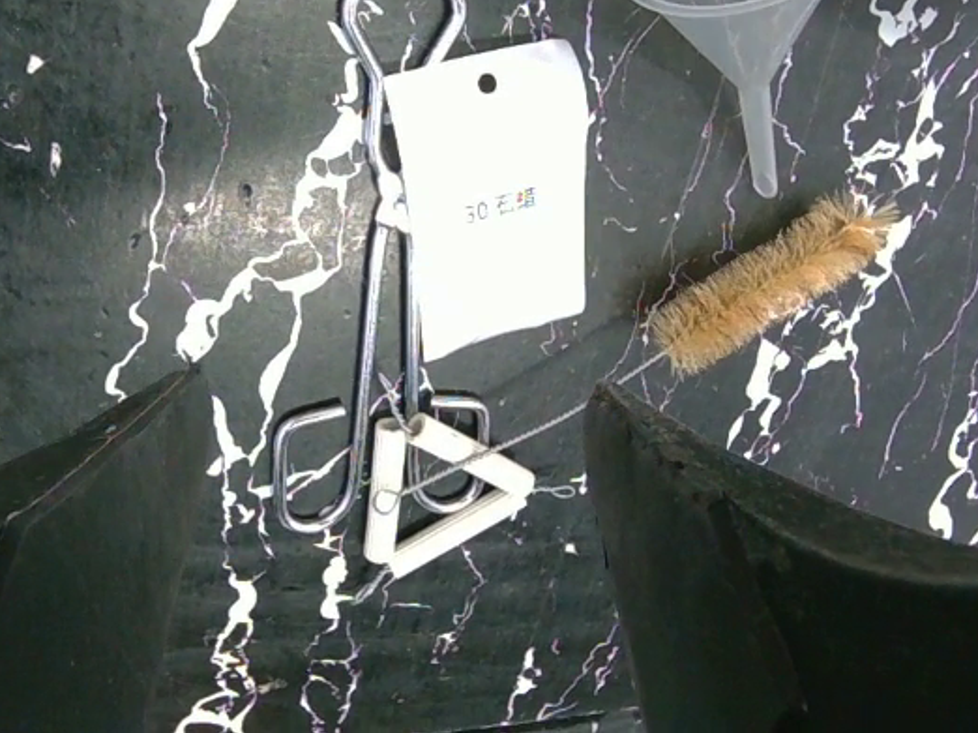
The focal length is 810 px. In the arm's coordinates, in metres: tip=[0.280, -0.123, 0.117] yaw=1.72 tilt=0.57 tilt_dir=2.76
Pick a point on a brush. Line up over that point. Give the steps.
Brush: pixel (823, 248)
Spot straight below the gripper: (289, 228)
Offset right in the image ≈ 0.183 m
Offset up in the image ≈ -0.019 m
Image right, in the arm's axes = (cos(yaw), sin(yaw)) = (cos(1.72), sin(1.72)) = (-0.149, 0.989)
Image up, in the arm's axes = (-sin(yaw), cos(yaw)) = (-0.989, -0.149)
Move = offset right × image right + offset up × image up = 0.183 × (-0.149, 0.989) + (-0.019) × (-0.989, -0.149) = (-0.008, 0.184) m
Target = tip + move = (0.280, -0.123) + (-0.008, 0.184) = (0.272, 0.061) m
Length of the move = √((-0.008)² + 0.184²) = 0.184 m
Lined up to begin with (within 0.02 m)? 0.184 ≥ 0.02, so no
